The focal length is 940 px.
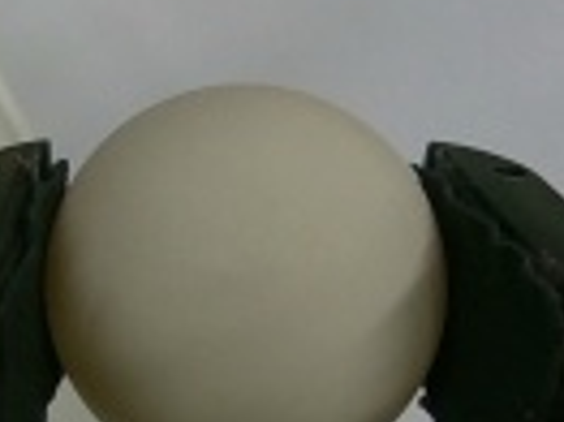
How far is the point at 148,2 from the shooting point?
0.287 meters

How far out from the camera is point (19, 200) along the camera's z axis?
3.57 inches

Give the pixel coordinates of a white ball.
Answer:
[243, 282]

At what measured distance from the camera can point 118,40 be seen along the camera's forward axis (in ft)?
0.923

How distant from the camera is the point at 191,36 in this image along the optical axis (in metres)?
0.284

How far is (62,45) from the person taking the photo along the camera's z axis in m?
0.279

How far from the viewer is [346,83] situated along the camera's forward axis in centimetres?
28.4

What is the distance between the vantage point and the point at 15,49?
277 millimetres
